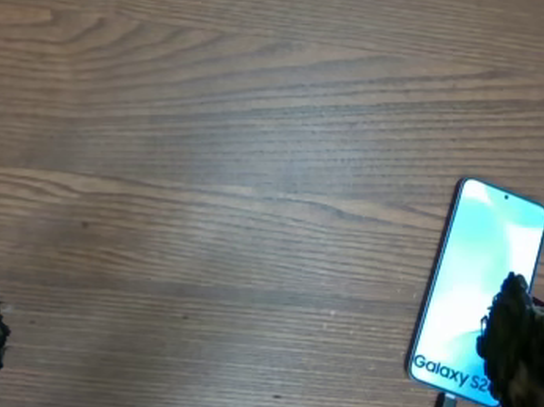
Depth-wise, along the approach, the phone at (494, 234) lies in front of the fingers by 25 centimeters.
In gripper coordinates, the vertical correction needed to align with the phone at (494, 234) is 17 centimeters down.
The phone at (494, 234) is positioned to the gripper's right.
